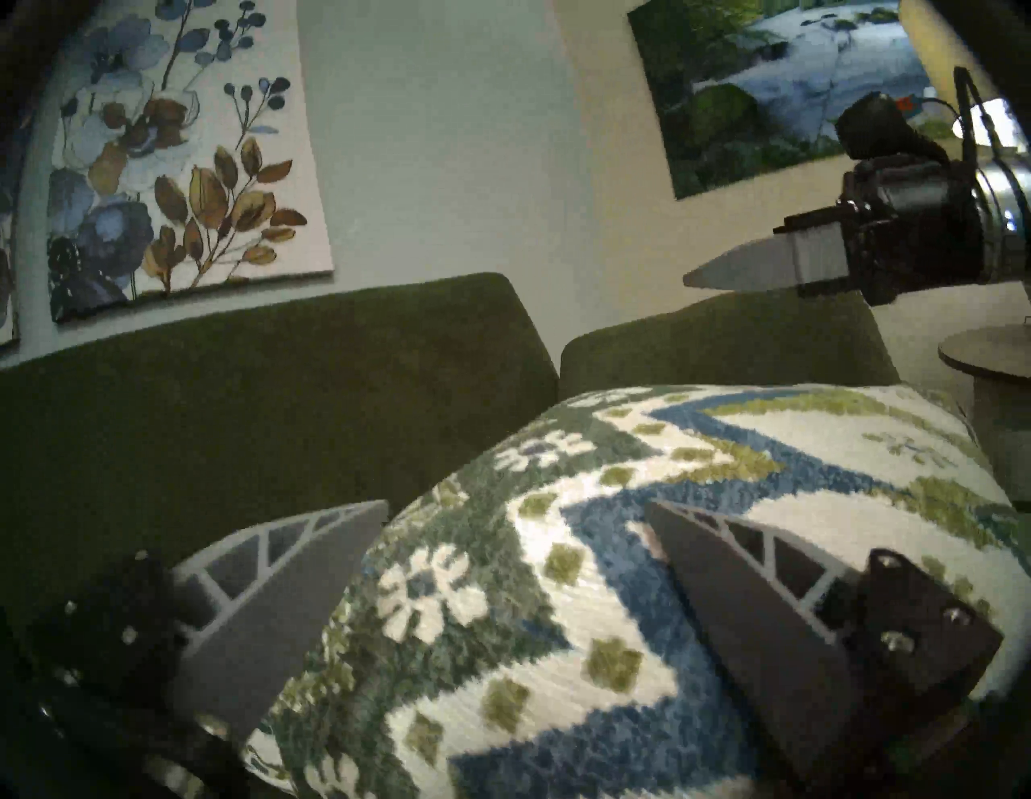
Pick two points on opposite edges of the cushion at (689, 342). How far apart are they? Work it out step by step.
Physical size ≈ 45.6 cm
Endpoints: (564, 348), (879, 335)
Apparent size = sqrt((879 - 564)^2 + (348 - 335)^2) = 315 px
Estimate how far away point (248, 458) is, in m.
0.45
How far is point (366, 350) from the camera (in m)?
0.59
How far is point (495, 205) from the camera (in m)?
1.26
